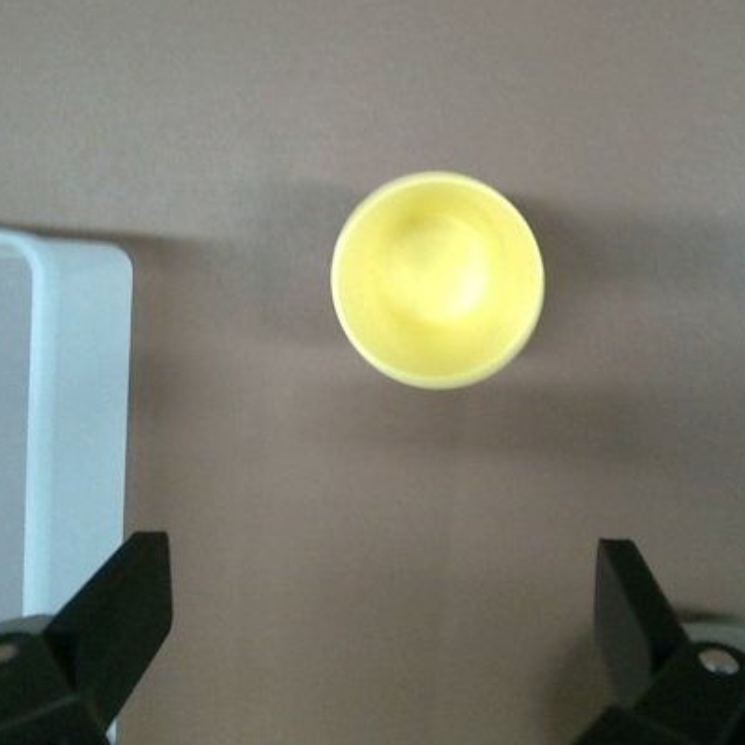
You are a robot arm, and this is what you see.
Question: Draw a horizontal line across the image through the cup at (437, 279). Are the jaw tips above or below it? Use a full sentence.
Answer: In the image, the jaw tips are below the cup at (437, 279).

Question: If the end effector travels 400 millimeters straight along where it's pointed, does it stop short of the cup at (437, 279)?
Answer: no

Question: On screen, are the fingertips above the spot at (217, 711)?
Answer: Yes.

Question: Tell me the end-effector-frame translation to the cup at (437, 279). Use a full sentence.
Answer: The hand-frame displacement from the fingertips to the cup at (437, 279) is 1.4 centimeters right, 5.8 centimeters up and 18.6 centimeters forward.

